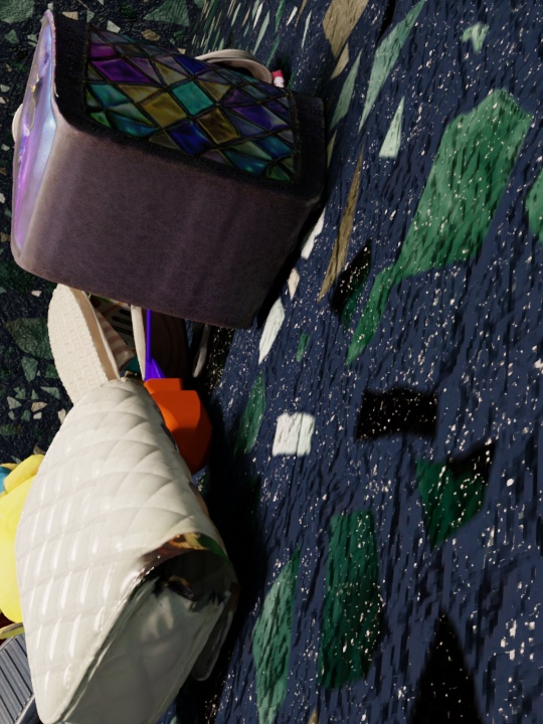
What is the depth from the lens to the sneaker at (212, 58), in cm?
87.5
